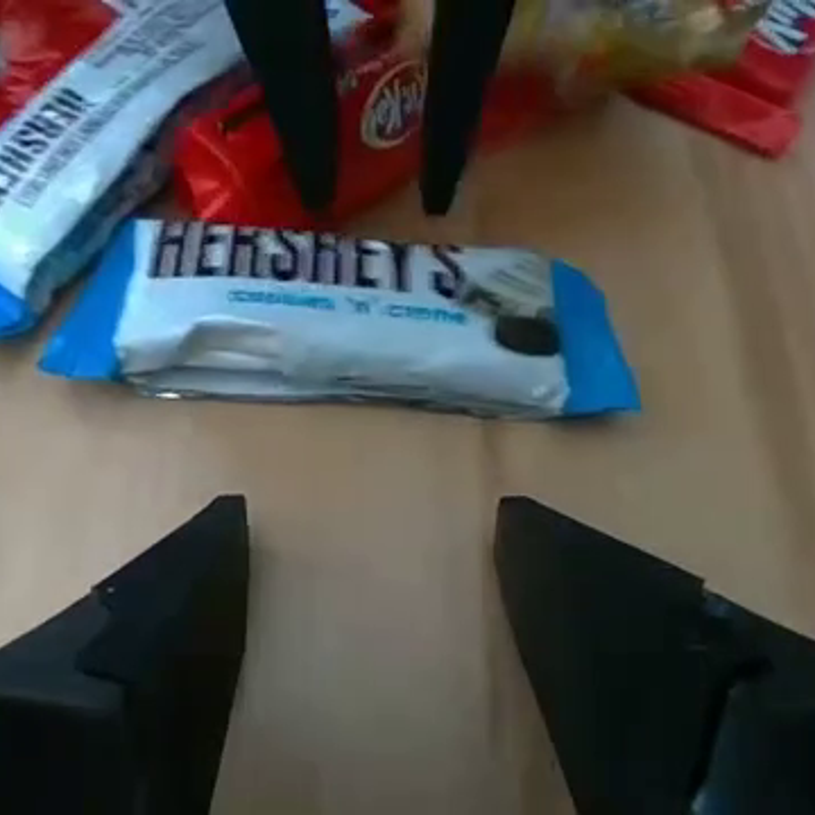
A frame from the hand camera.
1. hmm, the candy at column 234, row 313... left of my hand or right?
left
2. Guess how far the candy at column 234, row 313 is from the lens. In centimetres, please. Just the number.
11
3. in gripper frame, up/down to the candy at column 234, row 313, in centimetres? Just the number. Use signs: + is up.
+3
